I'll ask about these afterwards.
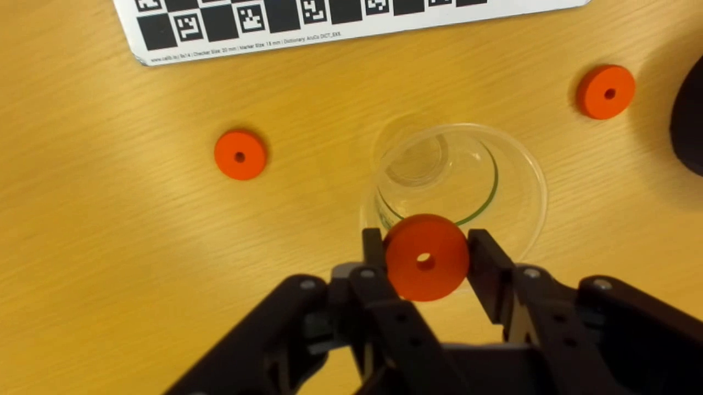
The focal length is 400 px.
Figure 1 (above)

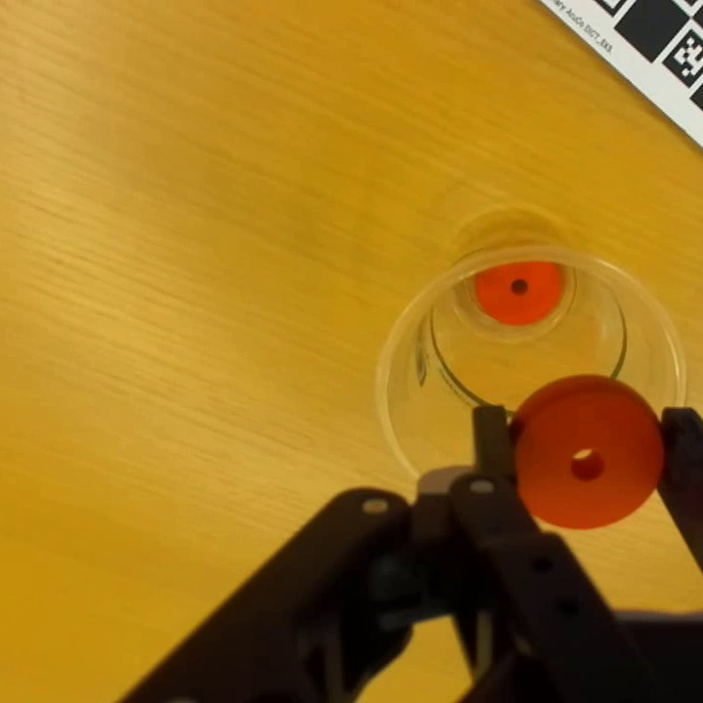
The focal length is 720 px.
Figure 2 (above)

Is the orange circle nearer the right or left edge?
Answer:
right
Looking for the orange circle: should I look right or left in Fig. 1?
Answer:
right
